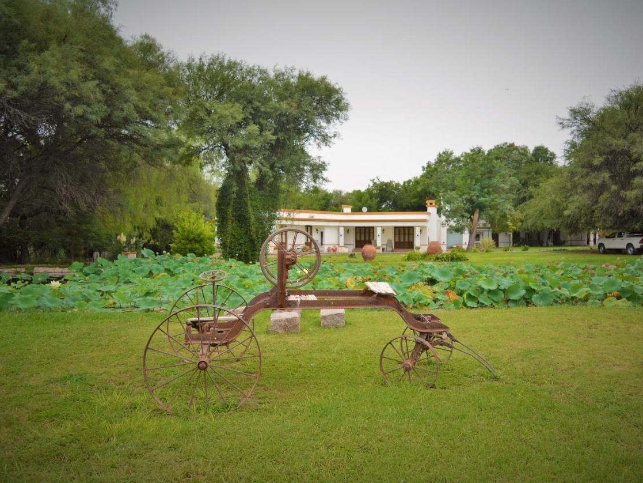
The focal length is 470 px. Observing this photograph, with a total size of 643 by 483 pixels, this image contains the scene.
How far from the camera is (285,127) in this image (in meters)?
25.1

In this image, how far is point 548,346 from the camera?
603cm

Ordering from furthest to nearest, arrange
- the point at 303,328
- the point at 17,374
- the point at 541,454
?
the point at 303,328, the point at 17,374, the point at 541,454

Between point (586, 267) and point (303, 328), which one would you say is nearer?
point (303, 328)

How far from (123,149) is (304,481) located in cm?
1575

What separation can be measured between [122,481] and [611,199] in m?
23.4

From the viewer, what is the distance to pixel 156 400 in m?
3.96

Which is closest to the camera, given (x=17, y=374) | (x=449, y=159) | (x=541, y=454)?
(x=541, y=454)

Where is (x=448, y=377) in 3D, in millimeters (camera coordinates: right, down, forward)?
(1353, 1440, 4969)

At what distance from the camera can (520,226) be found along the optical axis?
43.6m

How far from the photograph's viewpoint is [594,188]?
70.3ft

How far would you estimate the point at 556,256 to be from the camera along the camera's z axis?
81.5ft

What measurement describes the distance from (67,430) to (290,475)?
184 centimetres

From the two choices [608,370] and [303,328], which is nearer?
[608,370]

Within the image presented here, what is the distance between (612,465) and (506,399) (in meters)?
1.16

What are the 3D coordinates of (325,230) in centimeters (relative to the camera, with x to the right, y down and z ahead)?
(36, -97, 4055)

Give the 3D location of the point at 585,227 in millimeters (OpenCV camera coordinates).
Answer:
(17241, -924, 30289)

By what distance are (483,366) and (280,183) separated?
2075 centimetres

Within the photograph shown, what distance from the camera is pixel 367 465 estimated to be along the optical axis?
3.10 meters

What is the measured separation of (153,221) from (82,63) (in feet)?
32.7

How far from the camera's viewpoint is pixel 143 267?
501 inches

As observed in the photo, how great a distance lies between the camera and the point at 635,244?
85.9ft

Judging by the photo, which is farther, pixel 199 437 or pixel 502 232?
pixel 502 232
